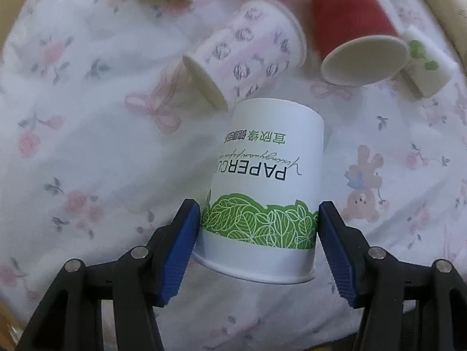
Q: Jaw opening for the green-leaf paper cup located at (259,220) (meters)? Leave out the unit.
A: 0.05
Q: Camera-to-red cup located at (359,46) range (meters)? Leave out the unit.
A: 0.17
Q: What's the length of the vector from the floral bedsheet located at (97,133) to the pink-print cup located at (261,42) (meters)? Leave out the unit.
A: 0.14
